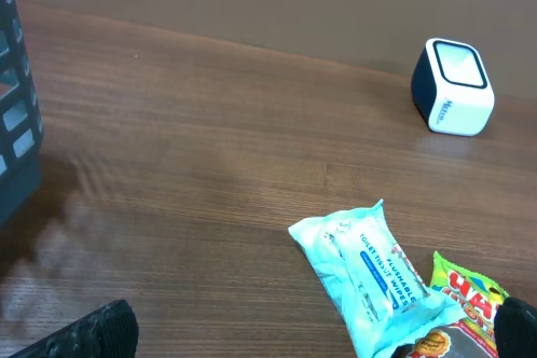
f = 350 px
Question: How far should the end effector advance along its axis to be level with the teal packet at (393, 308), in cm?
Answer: 9.5

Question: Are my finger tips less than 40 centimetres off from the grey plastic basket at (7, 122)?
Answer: yes

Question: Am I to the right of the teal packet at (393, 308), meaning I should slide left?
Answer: no

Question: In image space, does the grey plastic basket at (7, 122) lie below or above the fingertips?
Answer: above

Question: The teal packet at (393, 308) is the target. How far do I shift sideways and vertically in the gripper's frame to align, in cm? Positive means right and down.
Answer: (4.8, 8.9)

